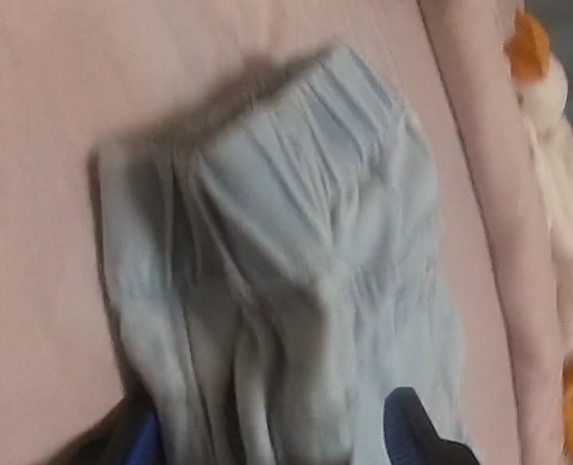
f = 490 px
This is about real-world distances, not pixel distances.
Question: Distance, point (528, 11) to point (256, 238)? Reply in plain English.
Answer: As the crow flies, point (528, 11) to point (256, 238) is 135.5 centimeters.

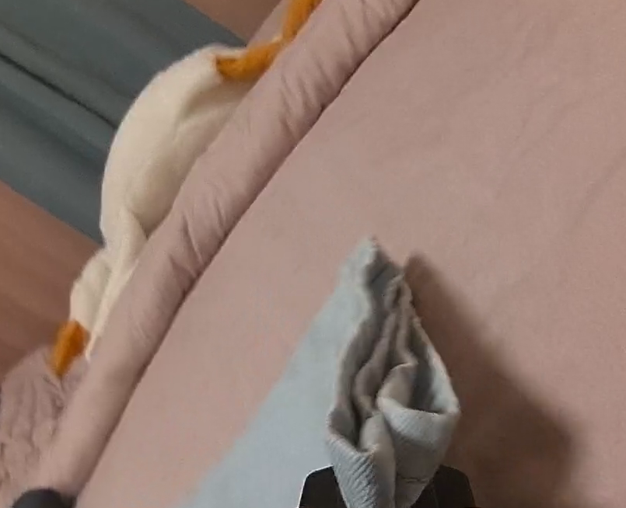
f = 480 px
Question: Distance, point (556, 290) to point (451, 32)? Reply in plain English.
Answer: As the crow flies, point (556, 290) to point (451, 32) is 29.3 centimeters.

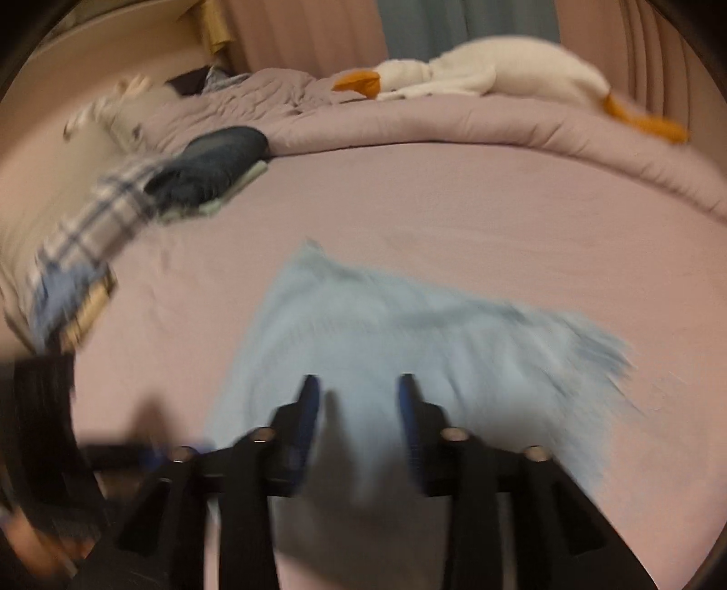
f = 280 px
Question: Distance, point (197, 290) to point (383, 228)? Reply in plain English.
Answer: As the crow flies, point (197, 290) to point (383, 228) is 21.8 centimeters.

